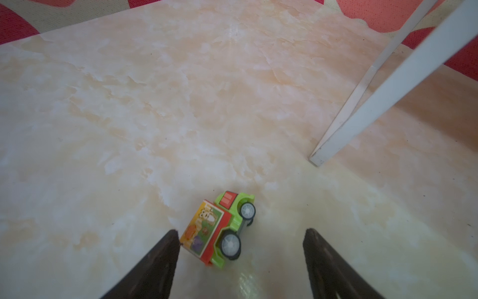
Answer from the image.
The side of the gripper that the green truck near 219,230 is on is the left.
